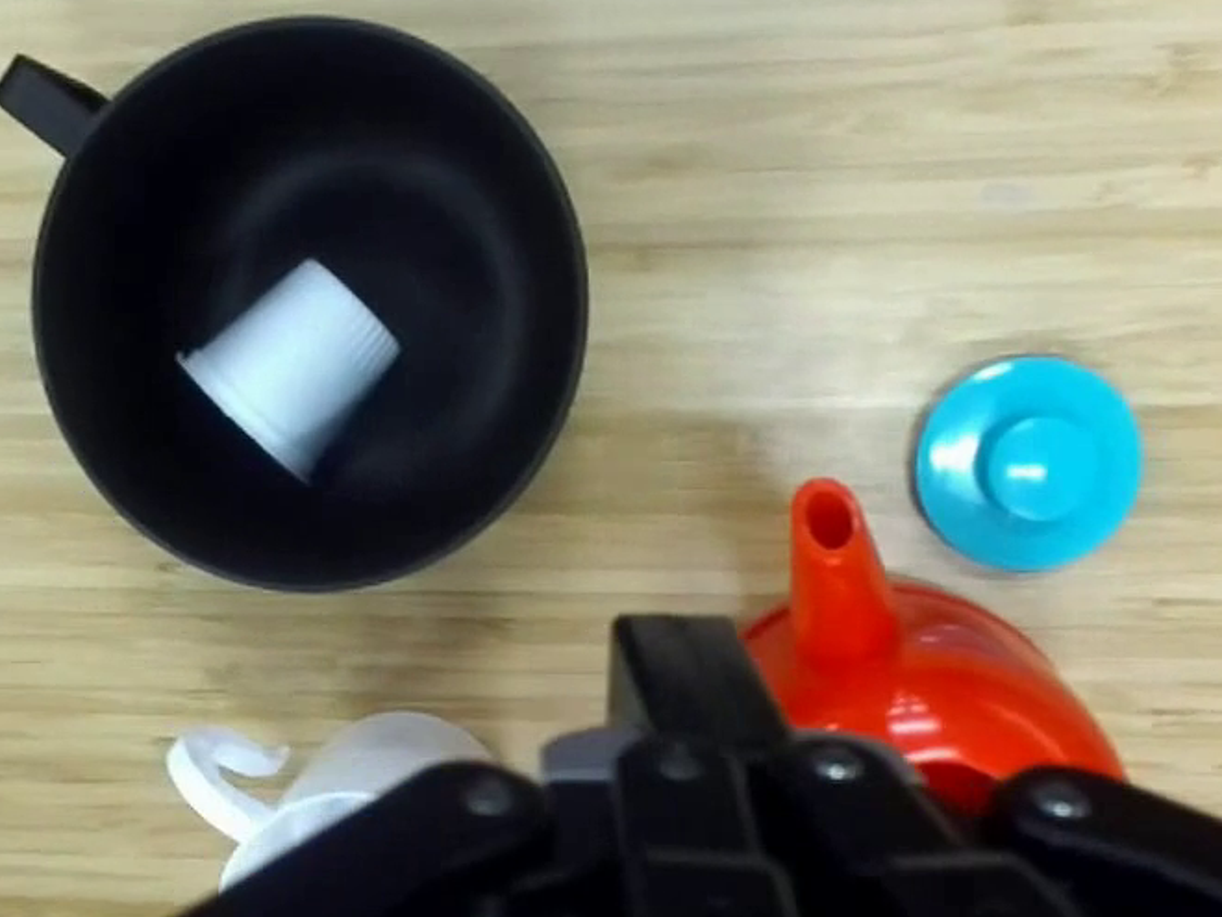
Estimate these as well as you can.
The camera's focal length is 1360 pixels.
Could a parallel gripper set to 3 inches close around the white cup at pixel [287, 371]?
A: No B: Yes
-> B
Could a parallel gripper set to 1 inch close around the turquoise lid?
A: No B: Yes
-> A
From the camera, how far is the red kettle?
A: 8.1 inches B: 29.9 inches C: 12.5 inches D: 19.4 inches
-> C
